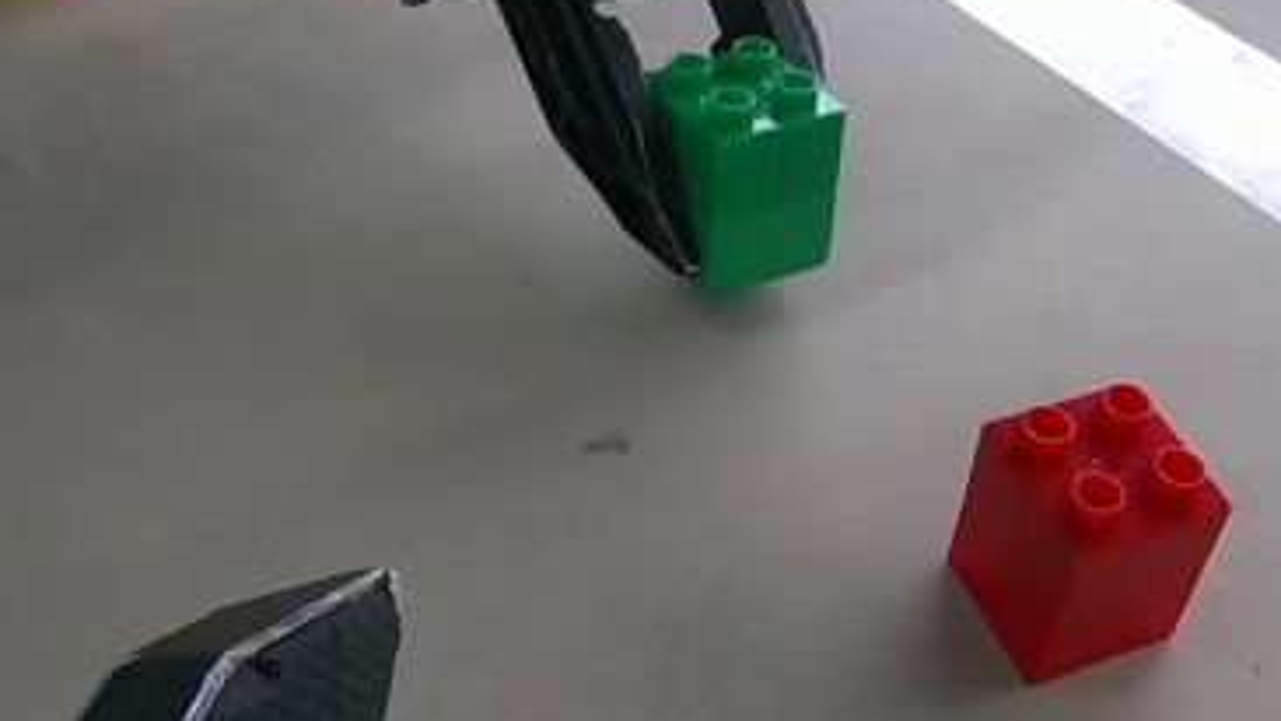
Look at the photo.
[request] Tell me the width of the red cube located at (1090, 523) in the real world. Use a full sentence.
[reply] The red cube located at (1090, 523) has a width of 1.9 inches.
[request] Estimate the camera's range to the red cube located at (1090, 523). Use a full sentence.
[reply] The distance between the lens and the red cube located at (1090, 523) is 8.3 inches.
